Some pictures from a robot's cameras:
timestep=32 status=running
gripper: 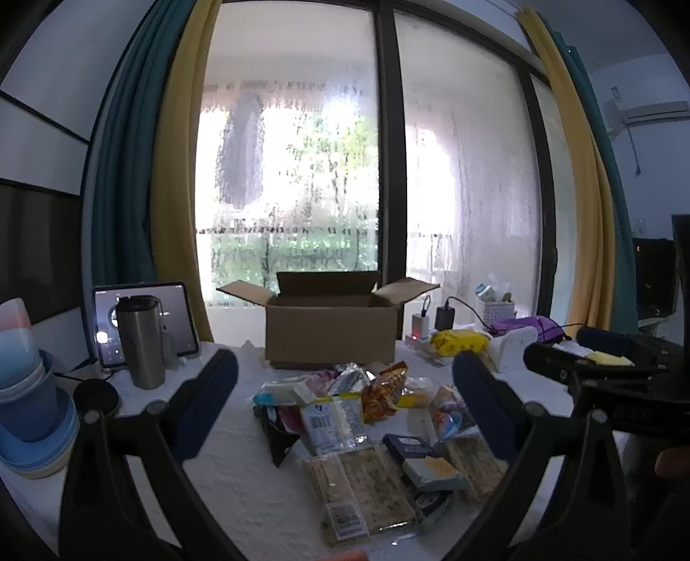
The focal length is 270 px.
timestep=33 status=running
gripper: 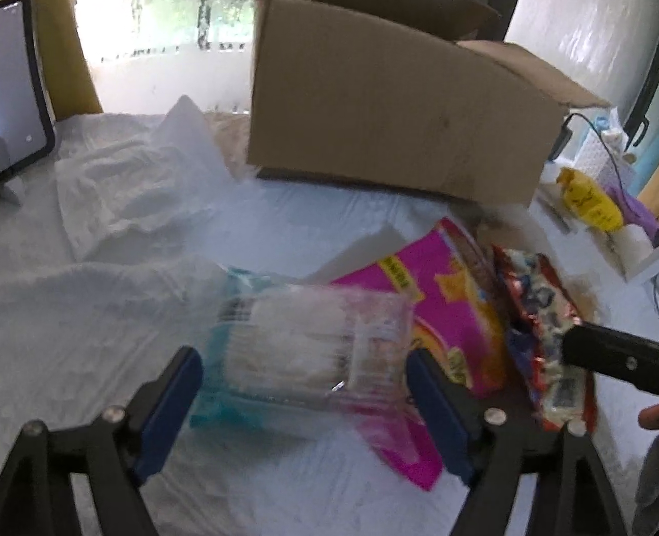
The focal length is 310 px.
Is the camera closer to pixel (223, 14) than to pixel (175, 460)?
No
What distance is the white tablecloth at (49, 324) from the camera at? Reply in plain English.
Measured from the camera, the white tablecloth at (49, 324) is 106 mm away.
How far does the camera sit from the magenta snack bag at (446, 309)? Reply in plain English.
From where the picture was taken, the magenta snack bag at (446, 309) is about 140 mm away.
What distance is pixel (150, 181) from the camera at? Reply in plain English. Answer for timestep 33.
The depth at pixel (150, 181) is 183 mm.
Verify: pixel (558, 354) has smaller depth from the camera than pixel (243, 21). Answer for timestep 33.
Yes
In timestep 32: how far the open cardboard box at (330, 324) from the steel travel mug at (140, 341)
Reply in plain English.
distance from the open cardboard box at (330, 324) to the steel travel mug at (140, 341) is roughly 355 mm
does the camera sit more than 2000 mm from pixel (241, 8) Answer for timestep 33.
No
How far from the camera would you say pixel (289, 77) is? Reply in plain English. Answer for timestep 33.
In camera coordinates, pixel (289, 77) has a depth of 149 mm.
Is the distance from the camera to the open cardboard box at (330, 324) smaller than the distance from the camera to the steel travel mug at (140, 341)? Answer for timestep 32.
No
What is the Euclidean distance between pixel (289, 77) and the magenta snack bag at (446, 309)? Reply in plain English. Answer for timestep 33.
The segment joining pixel (289, 77) and the magenta snack bag at (446, 309) has a length of 147 mm.
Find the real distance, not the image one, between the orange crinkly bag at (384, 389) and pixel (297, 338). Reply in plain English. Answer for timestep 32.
Measured in 3D, the distance from the orange crinkly bag at (384, 389) to pixel (297, 338) is 210 mm.
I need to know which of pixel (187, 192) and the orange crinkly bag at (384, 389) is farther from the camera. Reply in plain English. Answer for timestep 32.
Between pixel (187, 192) and the orange crinkly bag at (384, 389), the greater distance from the camera belongs to pixel (187, 192).
